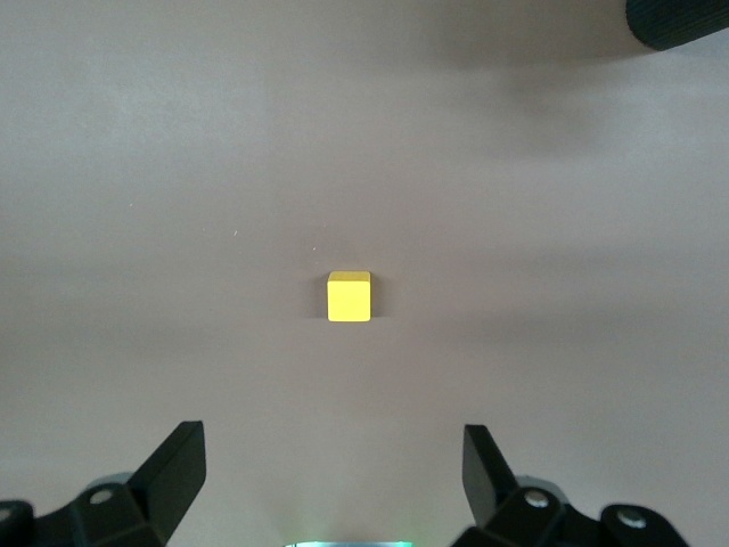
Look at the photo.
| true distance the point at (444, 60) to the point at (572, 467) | 570 millimeters |
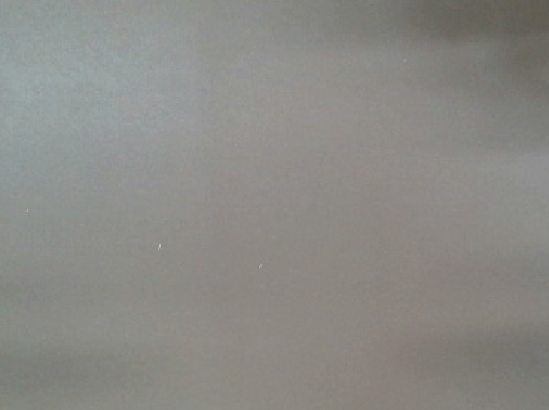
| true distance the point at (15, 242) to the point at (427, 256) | 399 millimeters |
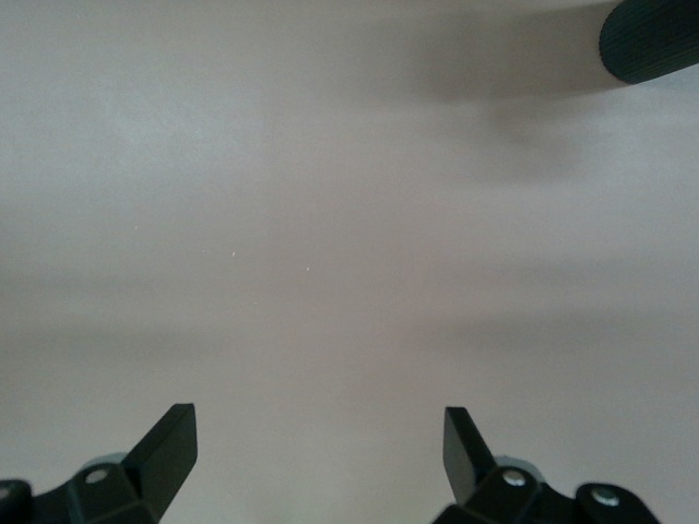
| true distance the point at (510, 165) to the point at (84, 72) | 536 millimeters |
